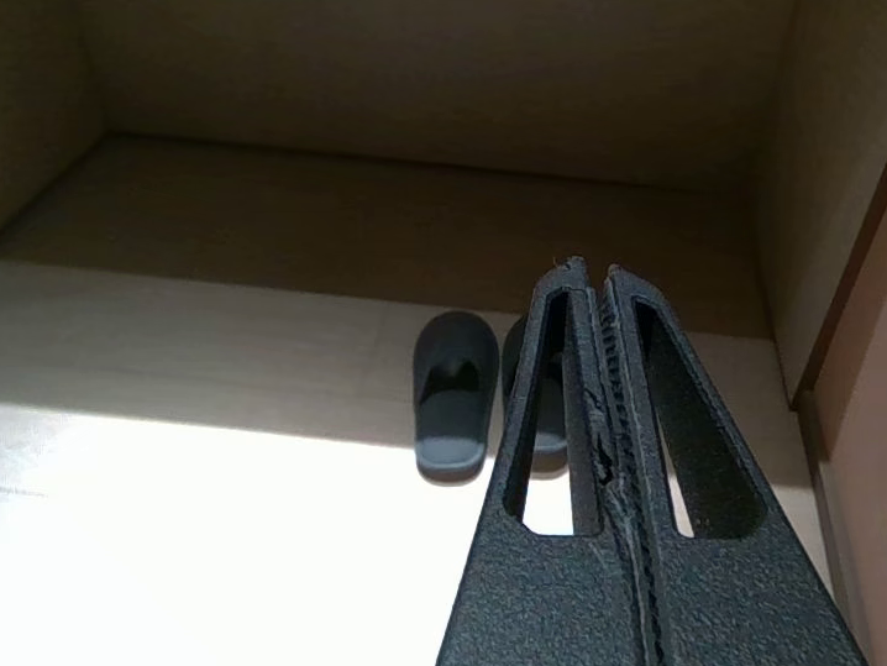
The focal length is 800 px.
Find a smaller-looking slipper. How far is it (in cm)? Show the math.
Pixel: (452, 355)
Opposite edges: (414, 396), (493, 396)
Apparent size = 493 − 414 = 79 px
Actual size ≈ 9.7 cm
Distance = focal length × actual size ÷ apparent size = 800 × 9.7 ÷ 79 = 98.2 cm
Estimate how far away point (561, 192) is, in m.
1.382
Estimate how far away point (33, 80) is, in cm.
122.9
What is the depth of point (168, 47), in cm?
133.2
